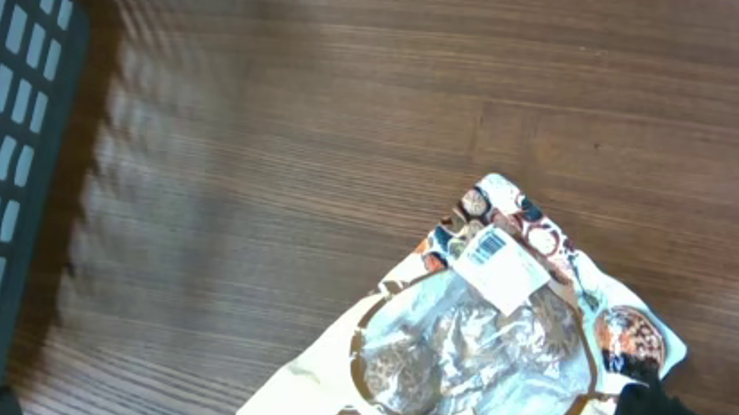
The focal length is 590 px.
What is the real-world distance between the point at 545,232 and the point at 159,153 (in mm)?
267

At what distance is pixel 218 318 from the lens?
387 mm

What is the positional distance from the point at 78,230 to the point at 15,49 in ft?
0.442

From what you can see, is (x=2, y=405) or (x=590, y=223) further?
(x=590, y=223)

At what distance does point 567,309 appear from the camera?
13.68 inches

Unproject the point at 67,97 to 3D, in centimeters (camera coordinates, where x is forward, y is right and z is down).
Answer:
(40.0, -21.6, -7.9)

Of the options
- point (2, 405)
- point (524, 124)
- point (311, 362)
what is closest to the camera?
point (2, 405)

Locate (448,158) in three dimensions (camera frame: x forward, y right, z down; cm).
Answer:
(39.9, 5.2, -3.3)

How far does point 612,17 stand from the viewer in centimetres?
41.1

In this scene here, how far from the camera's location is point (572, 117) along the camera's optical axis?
0.400 metres

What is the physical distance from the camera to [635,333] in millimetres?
339

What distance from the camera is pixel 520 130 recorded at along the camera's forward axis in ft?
1.313

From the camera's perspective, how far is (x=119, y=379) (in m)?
0.382

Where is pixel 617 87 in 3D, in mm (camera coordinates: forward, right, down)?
(403, 164, -80)

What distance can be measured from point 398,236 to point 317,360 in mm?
96

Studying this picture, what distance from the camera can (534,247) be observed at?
0.372 metres

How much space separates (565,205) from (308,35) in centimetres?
21.2

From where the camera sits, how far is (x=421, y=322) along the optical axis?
0.364 metres

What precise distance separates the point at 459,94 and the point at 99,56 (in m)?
0.267

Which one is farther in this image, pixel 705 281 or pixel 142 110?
pixel 142 110

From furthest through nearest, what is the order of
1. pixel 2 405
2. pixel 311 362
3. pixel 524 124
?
pixel 524 124 > pixel 311 362 > pixel 2 405

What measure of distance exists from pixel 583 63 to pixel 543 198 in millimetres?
97

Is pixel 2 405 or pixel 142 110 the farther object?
pixel 142 110
